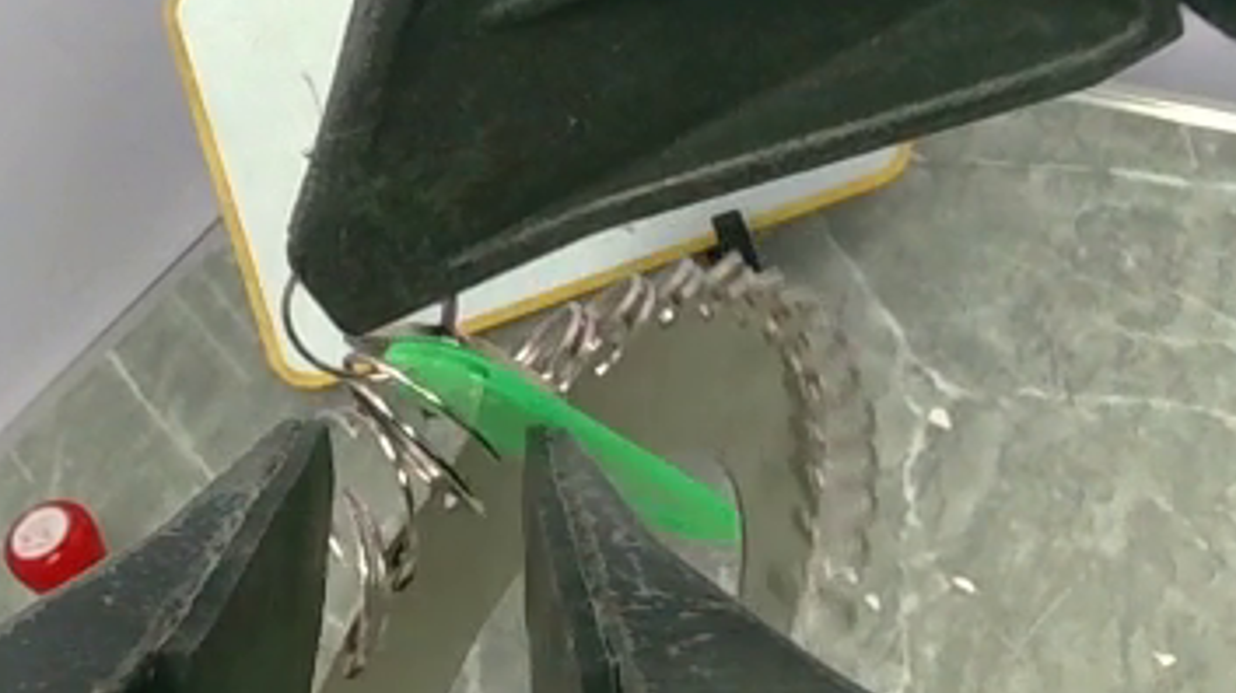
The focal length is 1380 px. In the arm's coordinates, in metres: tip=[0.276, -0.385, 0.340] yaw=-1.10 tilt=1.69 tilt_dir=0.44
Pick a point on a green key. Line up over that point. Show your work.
Green key: at (495, 400)
Spot straight below the gripper: (491, 468)
Gap right in the image ~ 0.001 m
Gap up in the image ~ 0.010 m
Image right, in the arm's axes = (cos(yaw), sin(yaw)) = (cos(-1.10), sin(-1.10)) = (0.454, -0.891)
Image up, in the arm's axes = (-sin(yaw), cos(yaw)) = (0.891, 0.454)
Move = gap right * image right + gap up * image up = 0.001 * (0.454, -0.891) + 0.010 * (0.891, 0.454) = (0.009, 0.004) m
Goal = tip + move = (0.276, -0.385) + (0.009, 0.004) = (0.285, -0.381) m
Distance to move = sqrt(0.009**2 + 0.004**2) = 0.010 m
Lined up already (within 0.02 m)? 0.010 < 0.02, so yes
